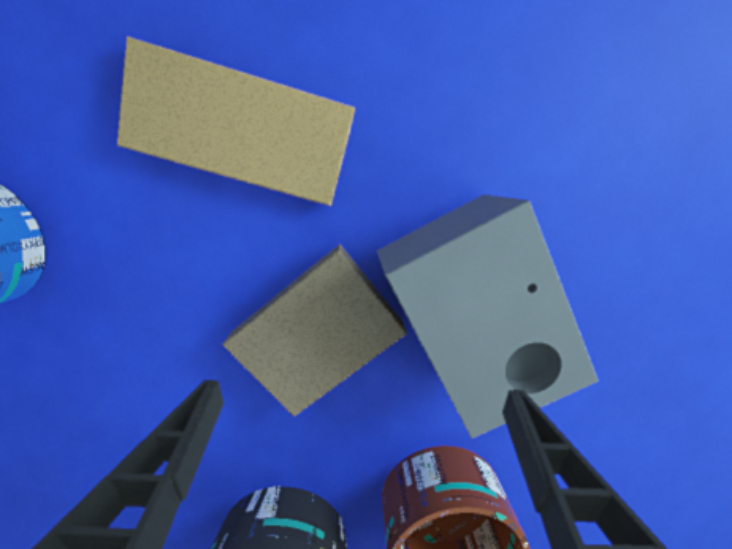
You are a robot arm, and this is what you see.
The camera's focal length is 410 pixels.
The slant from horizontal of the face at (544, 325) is 0°.
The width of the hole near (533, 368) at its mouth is 2.5 centimeters.
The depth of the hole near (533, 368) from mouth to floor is 1.2 centimeters.
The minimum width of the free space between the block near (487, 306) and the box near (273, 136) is 3.4 centimeters.
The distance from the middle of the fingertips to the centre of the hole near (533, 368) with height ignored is 7.9 centimeters.
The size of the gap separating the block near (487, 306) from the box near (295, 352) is 0.5 centimeters.
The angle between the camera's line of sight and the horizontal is 77°.
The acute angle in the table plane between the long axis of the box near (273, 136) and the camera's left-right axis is 16°.
